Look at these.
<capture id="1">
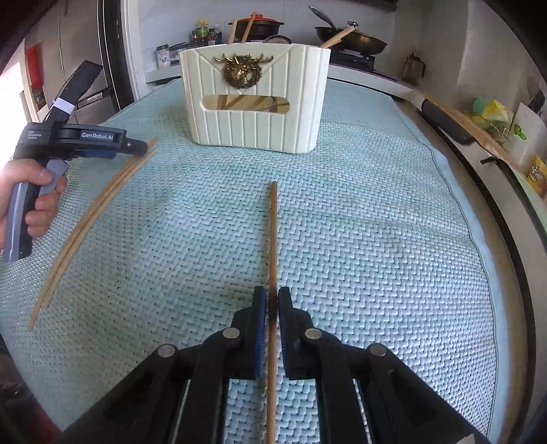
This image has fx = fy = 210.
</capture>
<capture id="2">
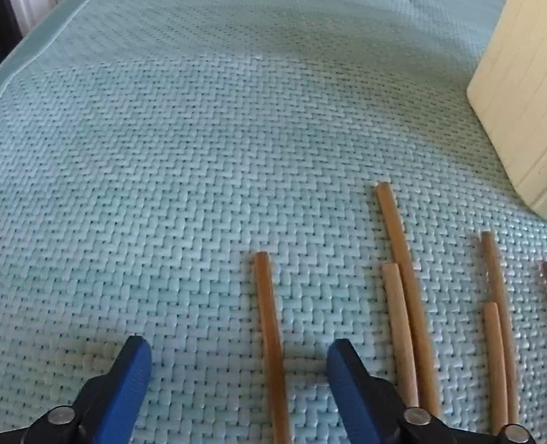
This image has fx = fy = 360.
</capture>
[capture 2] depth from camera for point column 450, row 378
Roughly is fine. 5 inches or so.
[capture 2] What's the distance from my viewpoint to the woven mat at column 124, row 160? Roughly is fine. It's 6 inches away.
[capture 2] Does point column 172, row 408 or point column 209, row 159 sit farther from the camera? Probably point column 209, row 159.
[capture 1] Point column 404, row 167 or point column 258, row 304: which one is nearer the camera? Looks like point column 258, row 304.
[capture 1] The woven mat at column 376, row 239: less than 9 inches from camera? Yes
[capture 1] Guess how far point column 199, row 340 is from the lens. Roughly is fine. Its depth is about 4 inches.
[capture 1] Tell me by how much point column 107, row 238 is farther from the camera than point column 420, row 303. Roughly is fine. That's about 1 inch.
